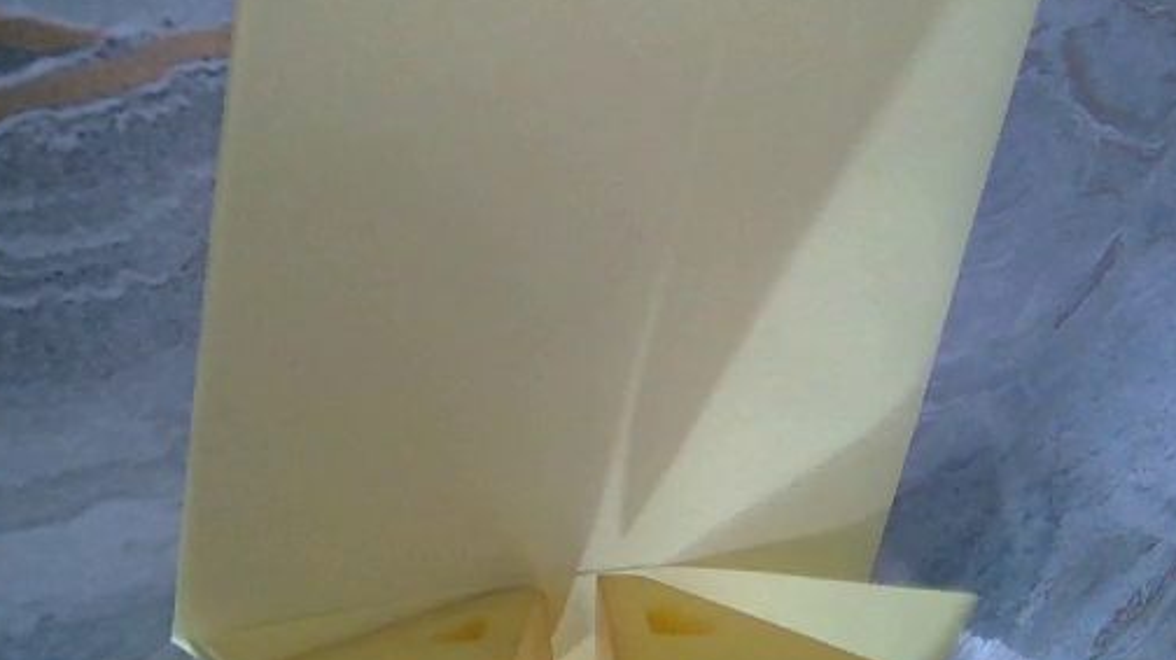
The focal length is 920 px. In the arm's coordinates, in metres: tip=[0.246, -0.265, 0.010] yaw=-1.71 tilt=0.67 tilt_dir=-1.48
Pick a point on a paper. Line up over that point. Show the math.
Paper: at (598, 187)
Where the gripper would land: (552, 626)
Gap right in the picture ≈ 0.004 m
Gap up in the picture ≈ 0.045 m
Picture right, in the arm's axes = (cos(yaw), sin(yaw)) = (cos(-1.71), sin(-1.71)) = (-0.139, -0.990)
Picture up, in the arm's axes = (-sin(yaw), cos(yaw)) = (0.990, -0.139)
Move = gap right × picture right + gap up × picture up = 0.004 × (-0.139, -0.990) + 0.045 × (0.990, -0.139) = (0.044, -0.010) m
Target = tip + move = (0.246, -0.265) + (0.044, -0.010) = (0.290, -0.275) m
Length of the move = √(0.044² + (-0.010)²) = 0.045 m
Lined up before the move (within 0.02 m)? 0.045 ≥ 0.02, so no
